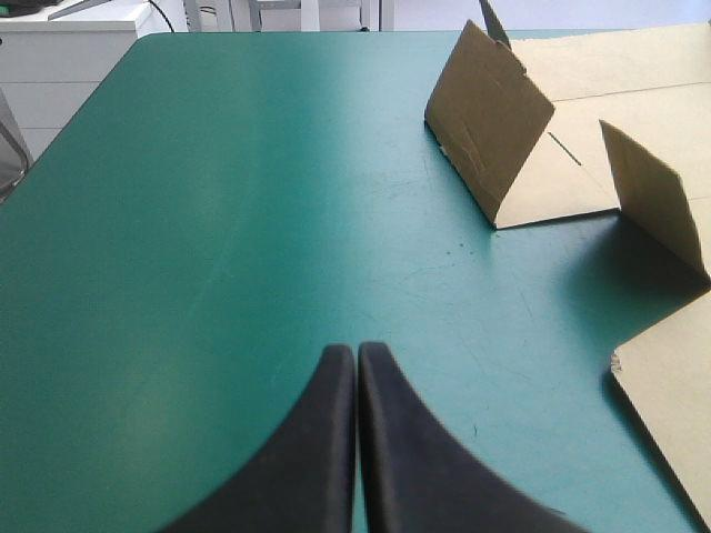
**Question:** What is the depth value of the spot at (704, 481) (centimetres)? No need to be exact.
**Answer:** 28 centimetres.

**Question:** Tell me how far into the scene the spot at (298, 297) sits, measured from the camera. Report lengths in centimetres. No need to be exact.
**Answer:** 37 centimetres.

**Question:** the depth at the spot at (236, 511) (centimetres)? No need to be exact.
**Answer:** 6 centimetres.

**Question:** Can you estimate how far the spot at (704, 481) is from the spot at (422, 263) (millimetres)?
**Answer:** 201 millimetres.

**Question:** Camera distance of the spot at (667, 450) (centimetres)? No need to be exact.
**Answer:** 29 centimetres.

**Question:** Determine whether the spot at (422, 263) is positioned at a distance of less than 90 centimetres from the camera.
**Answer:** Yes.

